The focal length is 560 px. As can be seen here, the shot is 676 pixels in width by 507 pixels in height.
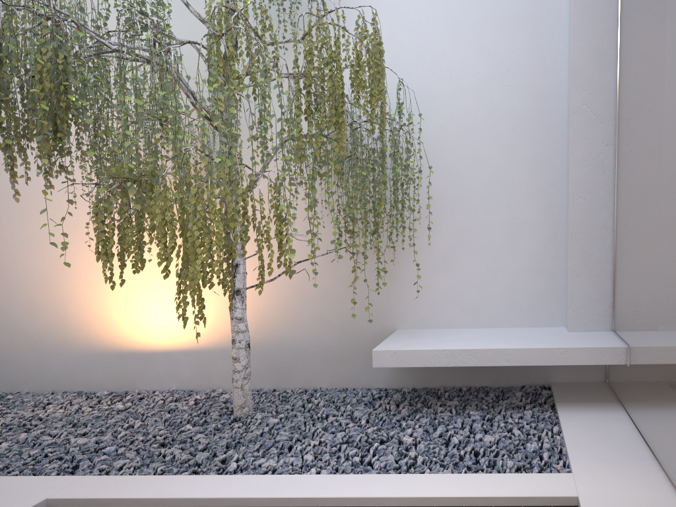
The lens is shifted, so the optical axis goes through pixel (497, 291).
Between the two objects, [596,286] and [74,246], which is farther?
[74,246]

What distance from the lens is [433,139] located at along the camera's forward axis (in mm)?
3716

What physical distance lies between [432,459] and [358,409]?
95 centimetres

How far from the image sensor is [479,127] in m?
3.70

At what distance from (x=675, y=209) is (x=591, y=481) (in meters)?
1.16

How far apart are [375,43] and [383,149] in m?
0.56

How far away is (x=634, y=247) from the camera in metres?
2.96

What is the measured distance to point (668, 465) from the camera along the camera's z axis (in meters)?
2.31

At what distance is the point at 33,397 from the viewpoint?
3845mm

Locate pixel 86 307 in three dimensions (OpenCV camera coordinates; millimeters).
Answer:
(-2879, 115, 3918)

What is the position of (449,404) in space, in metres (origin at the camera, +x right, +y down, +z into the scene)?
(-0.27, 0.71, 3.46)

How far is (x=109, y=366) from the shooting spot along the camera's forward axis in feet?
13.0

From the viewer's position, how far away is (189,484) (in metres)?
2.36

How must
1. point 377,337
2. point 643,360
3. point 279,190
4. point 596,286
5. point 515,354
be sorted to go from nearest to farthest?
point 279,190
point 643,360
point 515,354
point 596,286
point 377,337

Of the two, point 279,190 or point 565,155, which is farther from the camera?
point 565,155

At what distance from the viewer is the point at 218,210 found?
237 centimetres

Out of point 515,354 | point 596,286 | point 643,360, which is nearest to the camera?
point 643,360

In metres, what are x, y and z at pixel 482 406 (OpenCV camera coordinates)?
(-0.06, 0.71, 3.40)

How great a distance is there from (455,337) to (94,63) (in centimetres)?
254

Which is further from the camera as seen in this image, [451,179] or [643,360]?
[451,179]

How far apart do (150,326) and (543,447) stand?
297 cm

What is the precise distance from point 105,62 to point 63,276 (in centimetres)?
173

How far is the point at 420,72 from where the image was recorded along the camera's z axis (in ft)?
12.1
